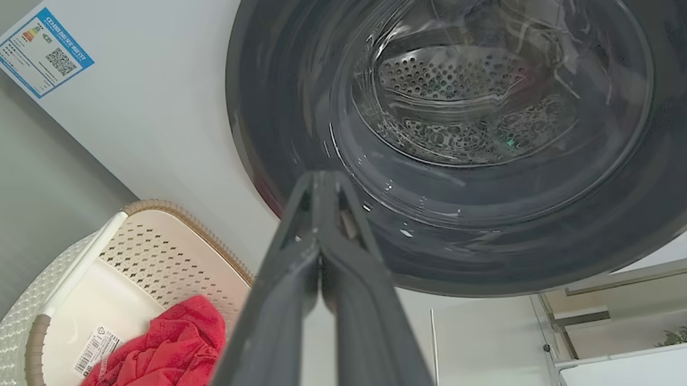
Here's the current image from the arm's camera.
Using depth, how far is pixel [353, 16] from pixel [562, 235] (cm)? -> About 34.7 centimeters.
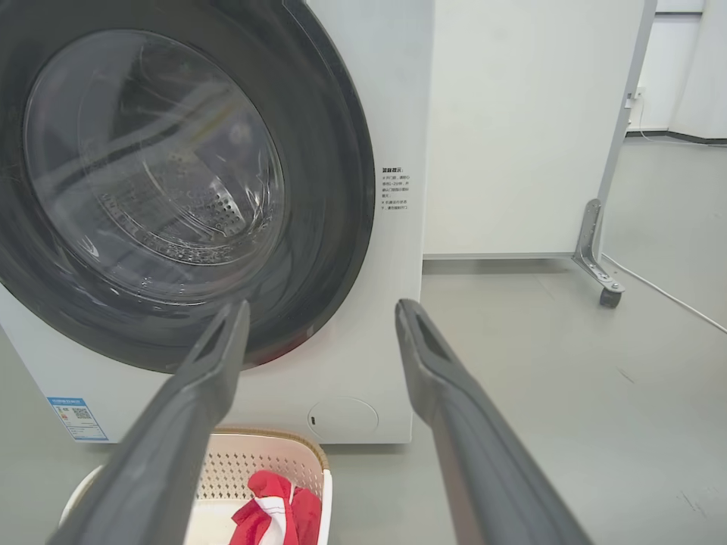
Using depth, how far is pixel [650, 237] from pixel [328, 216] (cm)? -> About 153.3 centimeters.
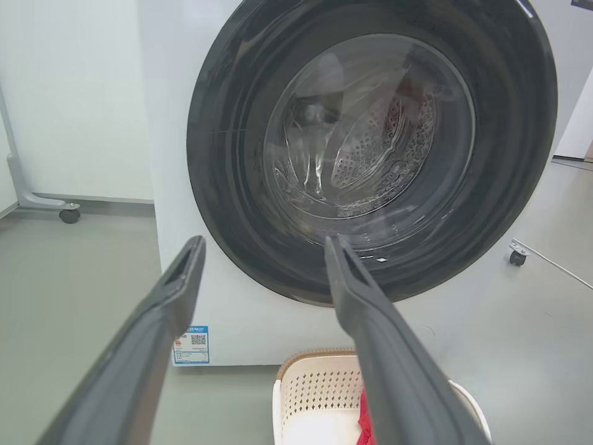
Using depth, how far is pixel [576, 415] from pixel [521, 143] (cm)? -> About 71.4 centimeters.
